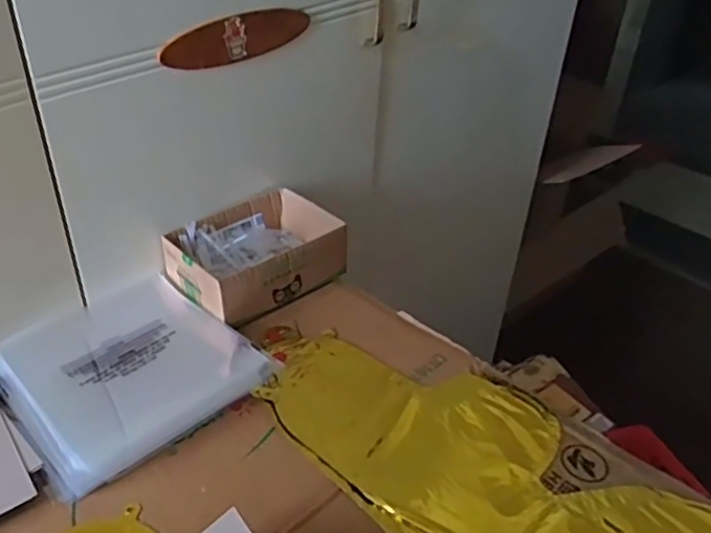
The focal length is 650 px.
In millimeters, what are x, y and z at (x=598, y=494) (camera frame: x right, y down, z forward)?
(198, 190, 584)

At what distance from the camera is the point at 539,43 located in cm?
121.1

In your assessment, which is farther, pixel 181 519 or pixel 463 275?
pixel 463 275

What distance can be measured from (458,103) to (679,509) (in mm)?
968

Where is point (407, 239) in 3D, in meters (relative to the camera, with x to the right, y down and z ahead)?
(0.116, -0.066, 1.574)

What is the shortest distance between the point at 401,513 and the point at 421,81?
3.417 feet

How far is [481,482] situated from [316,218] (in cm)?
36.9

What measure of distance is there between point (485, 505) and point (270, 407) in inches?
8.11

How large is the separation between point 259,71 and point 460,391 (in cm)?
44.2

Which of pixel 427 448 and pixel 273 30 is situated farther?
pixel 273 30

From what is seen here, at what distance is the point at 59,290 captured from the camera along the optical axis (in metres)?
0.673

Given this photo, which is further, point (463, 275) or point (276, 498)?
point (463, 275)

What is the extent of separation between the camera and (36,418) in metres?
0.568

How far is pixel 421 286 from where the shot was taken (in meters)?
1.612

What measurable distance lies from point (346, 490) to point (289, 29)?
49.1 centimetres

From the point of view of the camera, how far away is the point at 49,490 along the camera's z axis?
0.529 meters

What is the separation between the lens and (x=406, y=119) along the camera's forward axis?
145.3 centimetres

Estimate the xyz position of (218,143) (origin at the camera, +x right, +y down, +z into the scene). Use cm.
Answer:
(-17.3, -15.4, 79.2)

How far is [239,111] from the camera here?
791mm

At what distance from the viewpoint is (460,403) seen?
64.8cm

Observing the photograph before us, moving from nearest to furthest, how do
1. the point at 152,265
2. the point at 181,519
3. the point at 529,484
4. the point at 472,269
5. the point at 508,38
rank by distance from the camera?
the point at 181,519, the point at 529,484, the point at 152,265, the point at 508,38, the point at 472,269

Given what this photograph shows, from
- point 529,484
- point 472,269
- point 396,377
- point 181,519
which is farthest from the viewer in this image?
point 472,269

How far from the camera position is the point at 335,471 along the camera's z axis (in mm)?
568
